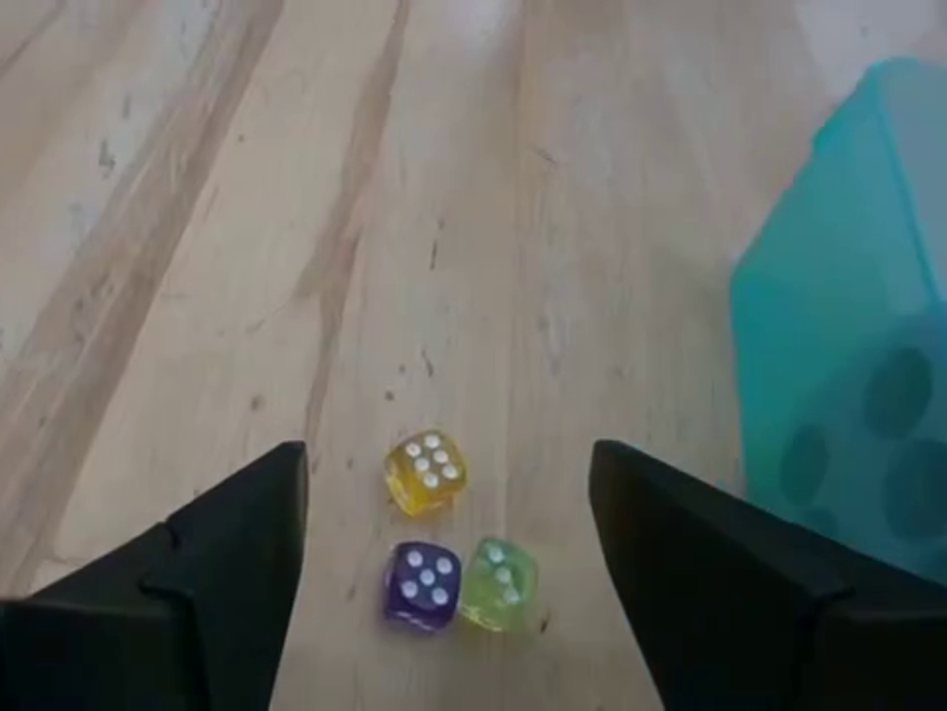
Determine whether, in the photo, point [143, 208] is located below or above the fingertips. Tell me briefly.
In the photo, point [143, 208] is above the fingertips.
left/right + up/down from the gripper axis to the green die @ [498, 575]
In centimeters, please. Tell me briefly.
It's 1.2 cm to the right and 3.1 cm down.
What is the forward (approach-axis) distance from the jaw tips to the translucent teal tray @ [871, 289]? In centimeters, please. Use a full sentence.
For the fingertips to be even with the translucent teal tray @ [871, 289], the arm must advance 2.9 cm.
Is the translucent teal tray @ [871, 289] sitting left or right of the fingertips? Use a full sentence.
The translucent teal tray @ [871, 289] is positioned to the gripper's right.
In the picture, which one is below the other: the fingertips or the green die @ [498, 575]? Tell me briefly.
The green die @ [498, 575] appears below the fingertips in the picture.
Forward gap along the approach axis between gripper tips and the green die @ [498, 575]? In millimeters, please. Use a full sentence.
Moving straight along its axis, the tool tip reaches the level of the green die @ [498, 575] after 9 mm.
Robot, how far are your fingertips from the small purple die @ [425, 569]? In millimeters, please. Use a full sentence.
Measured from the fingertips, the small purple die @ [425, 569] is 25 mm away.
